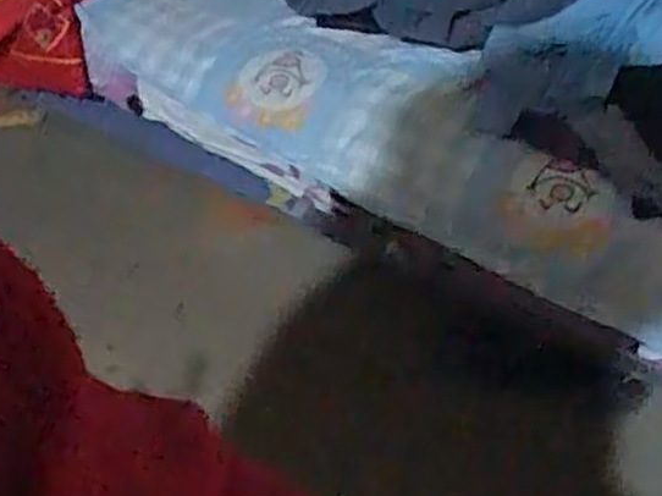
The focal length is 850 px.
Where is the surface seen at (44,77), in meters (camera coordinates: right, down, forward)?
(-0.342, -0.204, 1.066)

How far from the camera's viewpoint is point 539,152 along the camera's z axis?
738 mm

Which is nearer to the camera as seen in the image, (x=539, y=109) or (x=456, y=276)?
(x=539, y=109)

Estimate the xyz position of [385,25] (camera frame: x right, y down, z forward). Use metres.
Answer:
(0.057, -0.228, 0.882)

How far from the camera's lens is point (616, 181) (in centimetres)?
68.9

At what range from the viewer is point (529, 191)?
0.741m

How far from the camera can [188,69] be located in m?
0.912

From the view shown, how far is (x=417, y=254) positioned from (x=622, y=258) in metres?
0.219

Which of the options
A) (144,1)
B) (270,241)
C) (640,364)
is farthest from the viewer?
(270,241)

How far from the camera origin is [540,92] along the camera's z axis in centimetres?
76.4

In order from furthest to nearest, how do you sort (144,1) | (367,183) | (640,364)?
(144,1)
(367,183)
(640,364)

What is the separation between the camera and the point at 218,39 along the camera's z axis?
2.882 feet

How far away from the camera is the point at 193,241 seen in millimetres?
1488

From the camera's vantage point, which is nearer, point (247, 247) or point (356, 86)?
point (356, 86)

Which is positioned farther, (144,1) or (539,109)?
(144,1)

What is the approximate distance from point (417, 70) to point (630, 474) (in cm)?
51.8

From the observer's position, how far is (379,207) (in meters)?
0.821

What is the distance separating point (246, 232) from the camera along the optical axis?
1433 mm

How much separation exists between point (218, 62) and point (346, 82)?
13.9cm

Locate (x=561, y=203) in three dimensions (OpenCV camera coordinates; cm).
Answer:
(19.8, -3.8, 72.3)

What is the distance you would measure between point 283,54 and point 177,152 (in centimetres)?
20.3

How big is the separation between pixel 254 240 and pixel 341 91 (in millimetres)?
634
